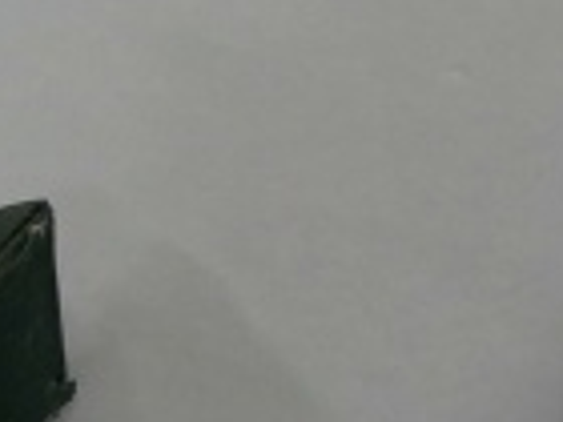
Question: Report the depth value at pixel (x=496, y=106).
a. 12.5 cm b. 7.3 cm
Answer: a.

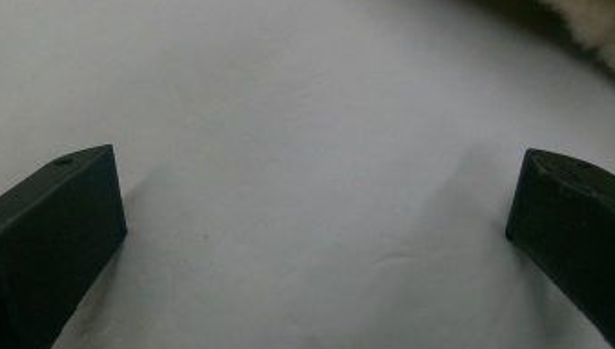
Question: Report the depth value at pixel (x=415, y=320).
a. 9.0 cm b. 19.4 cm
Answer: a.

